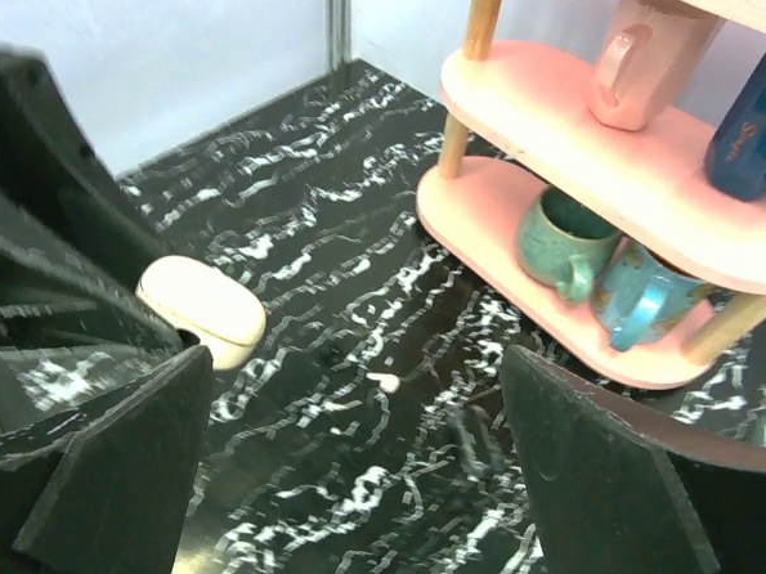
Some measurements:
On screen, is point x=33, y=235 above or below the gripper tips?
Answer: above
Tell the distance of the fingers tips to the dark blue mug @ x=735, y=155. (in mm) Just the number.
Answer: 415
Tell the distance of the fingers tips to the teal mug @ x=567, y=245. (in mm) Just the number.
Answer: 419
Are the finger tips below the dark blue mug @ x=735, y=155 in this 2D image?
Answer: yes
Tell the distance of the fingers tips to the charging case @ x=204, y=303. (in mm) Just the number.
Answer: 75
